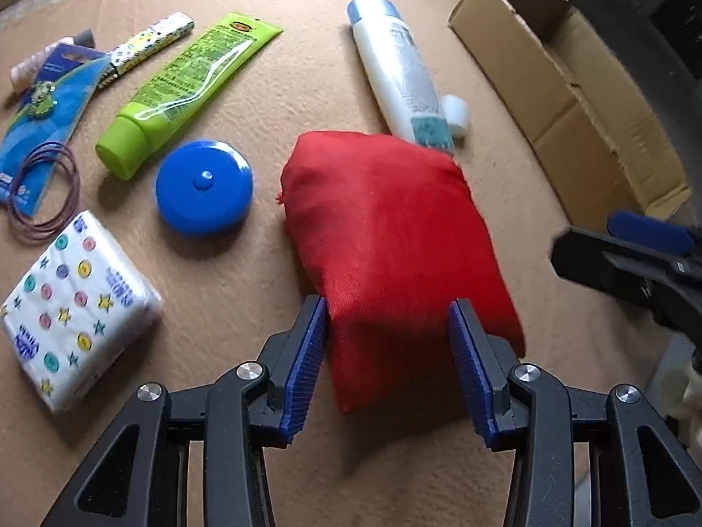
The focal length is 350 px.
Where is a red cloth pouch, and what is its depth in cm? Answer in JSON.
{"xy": [385, 226], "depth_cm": 13.4}
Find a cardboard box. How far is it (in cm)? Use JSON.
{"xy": [605, 152], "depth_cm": 20.4}
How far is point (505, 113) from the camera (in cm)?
27.5
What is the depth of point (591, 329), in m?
0.217
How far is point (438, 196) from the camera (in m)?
0.158
